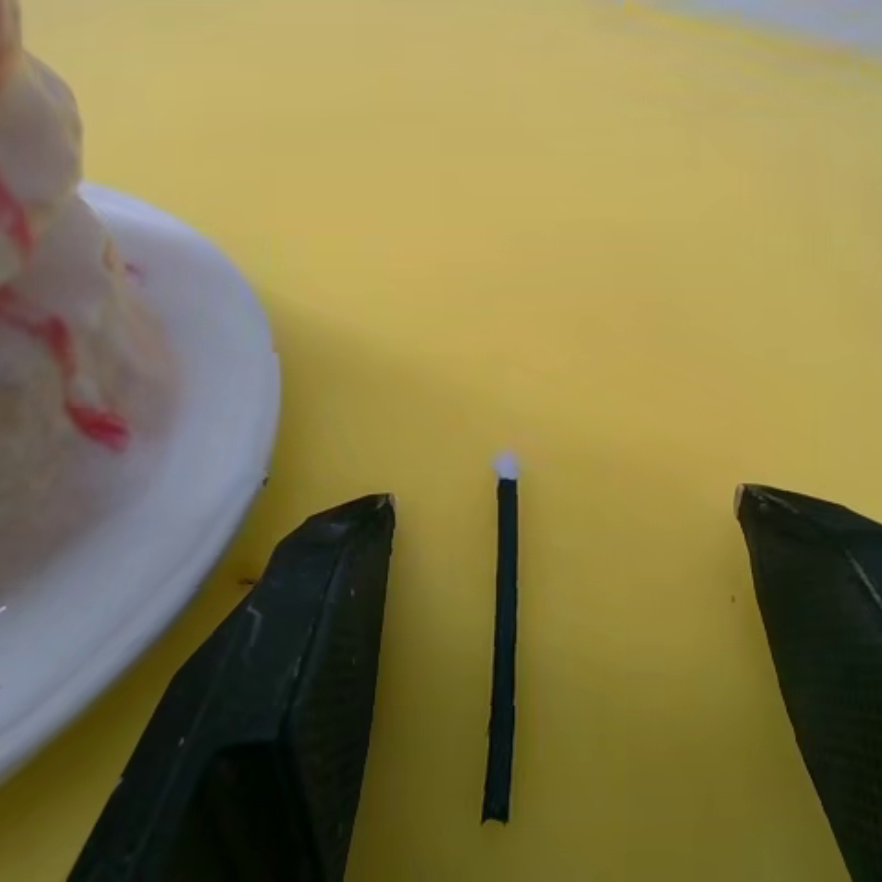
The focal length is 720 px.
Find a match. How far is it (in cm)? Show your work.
Pixel: (502, 634)
Edge pixels: (496, 821), (512, 453)
Size in the image = √((512 - 496)² + (821 - 453)²) = 368 px
Physical size ≈ 5.2 cm
Distance from the camera = focal length × physical size / size in the image = 720 × 5.2 / 368 = 10.2 cm
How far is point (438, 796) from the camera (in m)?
0.084
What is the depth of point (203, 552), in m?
0.090
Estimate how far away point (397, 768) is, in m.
0.085
